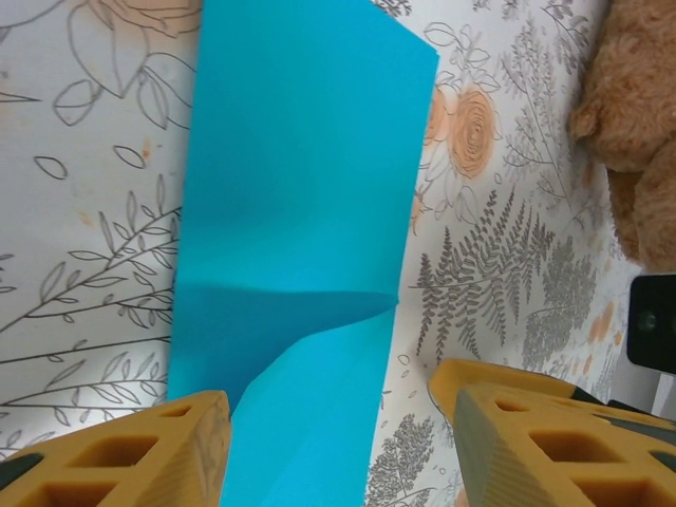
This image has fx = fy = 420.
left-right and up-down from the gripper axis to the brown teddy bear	165 mm right and 42 mm up.
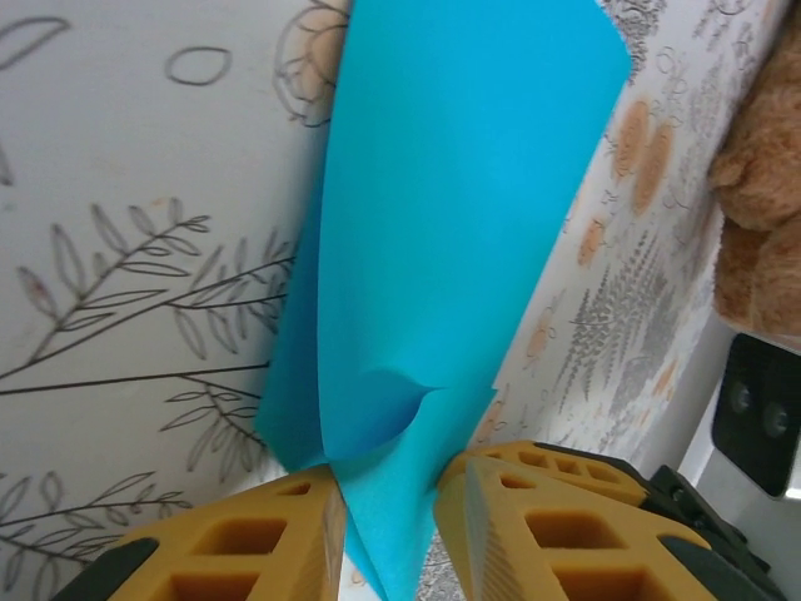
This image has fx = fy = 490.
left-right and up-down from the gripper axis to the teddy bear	201 mm right and 18 mm up.
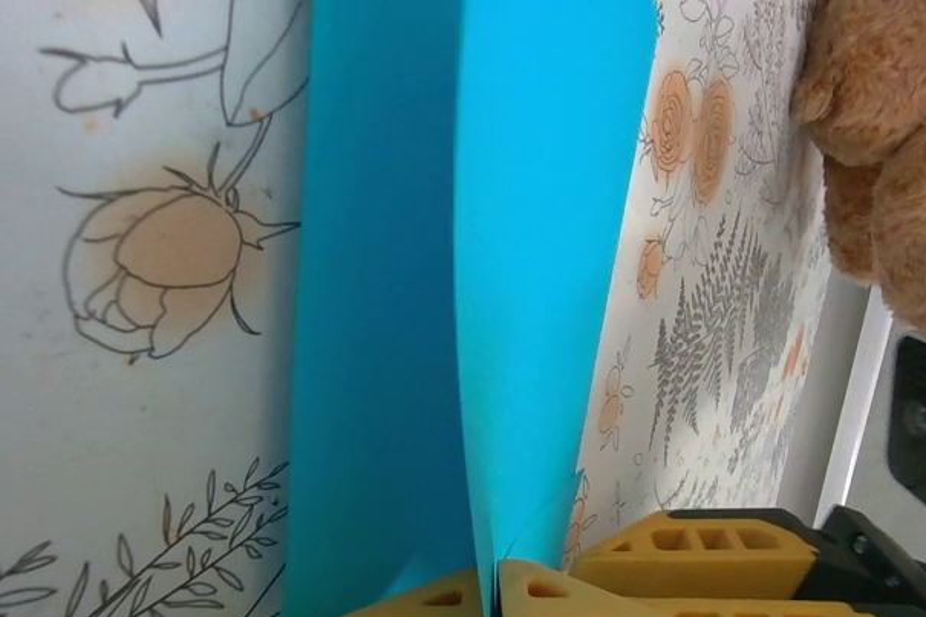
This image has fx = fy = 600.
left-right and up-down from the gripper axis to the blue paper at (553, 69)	9 mm right and 74 mm up.
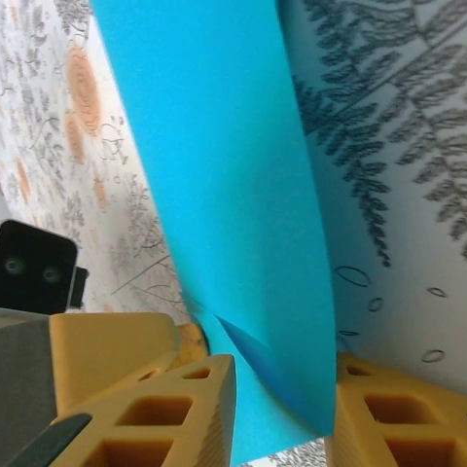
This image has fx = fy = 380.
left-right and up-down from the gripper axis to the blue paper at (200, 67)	18 mm left and 67 mm up.
